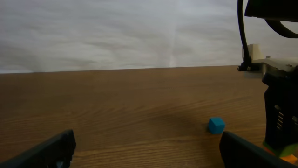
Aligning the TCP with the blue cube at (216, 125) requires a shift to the right.
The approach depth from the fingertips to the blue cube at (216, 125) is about 196 mm.
